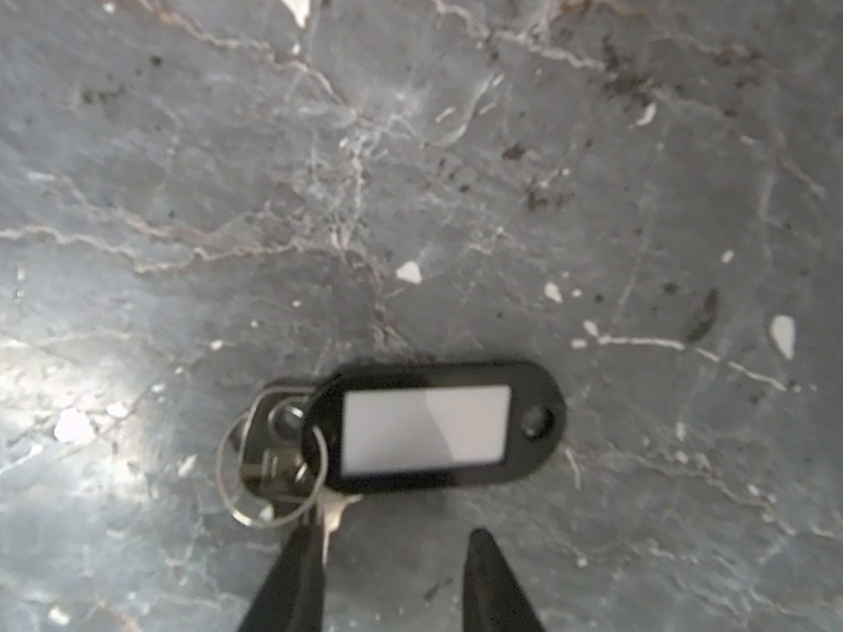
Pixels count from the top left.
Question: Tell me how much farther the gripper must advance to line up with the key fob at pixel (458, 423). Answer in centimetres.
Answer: 1.3

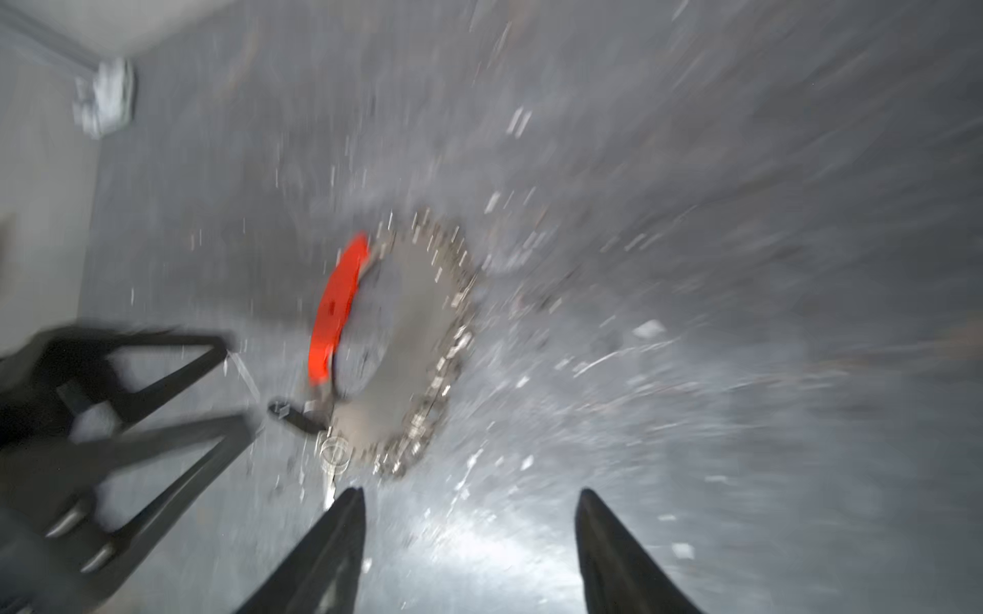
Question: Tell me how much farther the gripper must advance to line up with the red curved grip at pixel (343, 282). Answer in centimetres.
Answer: 19.0

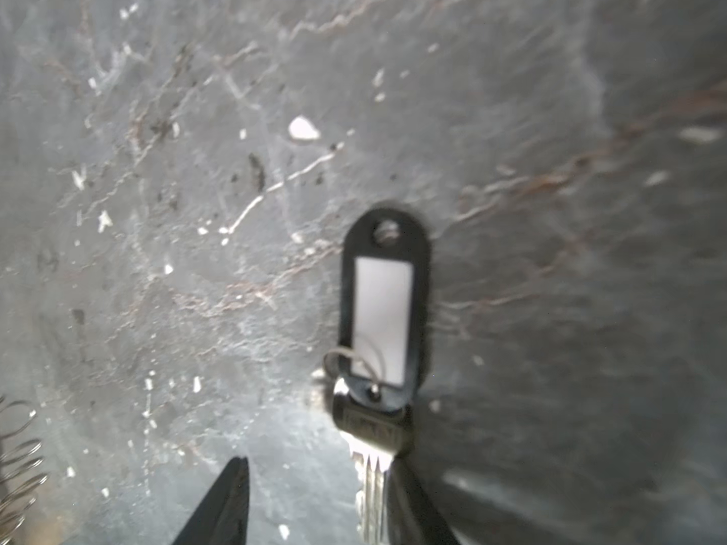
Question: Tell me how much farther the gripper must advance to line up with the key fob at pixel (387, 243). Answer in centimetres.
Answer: 1.6

